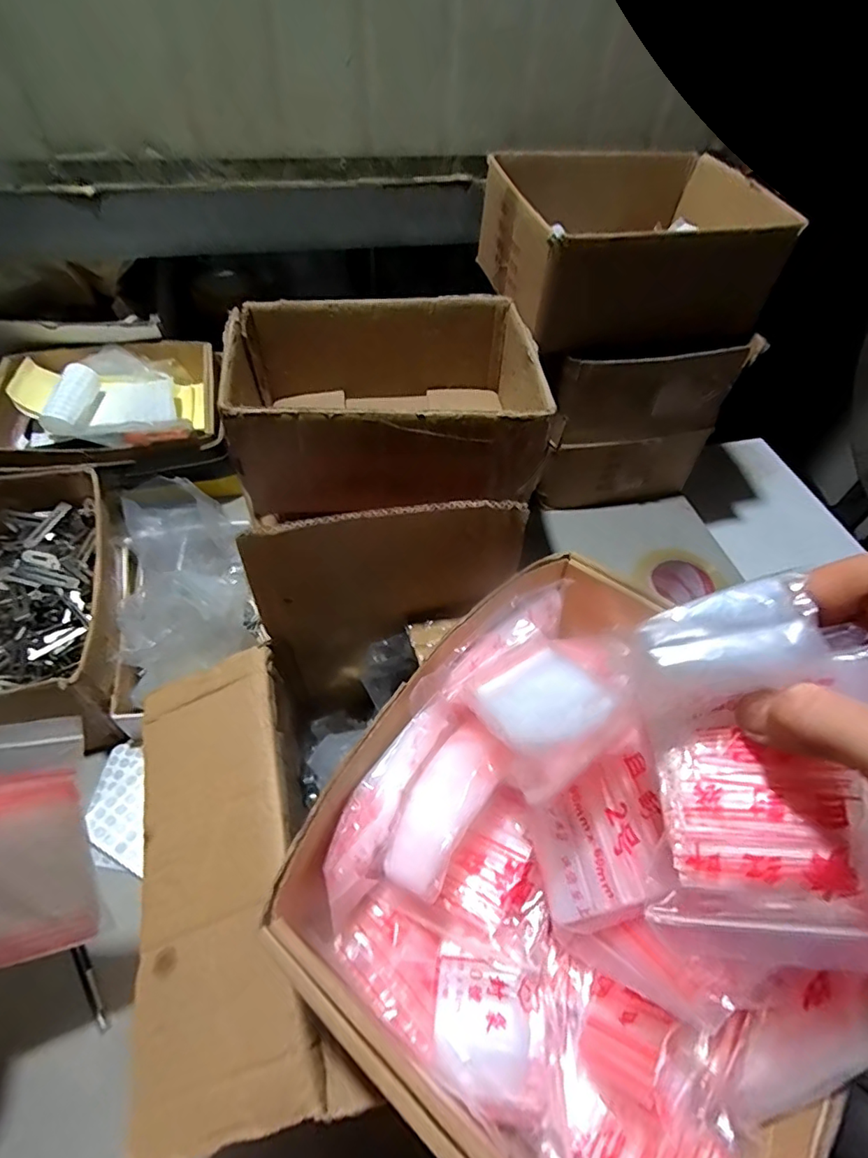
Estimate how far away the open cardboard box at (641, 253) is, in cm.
65.4
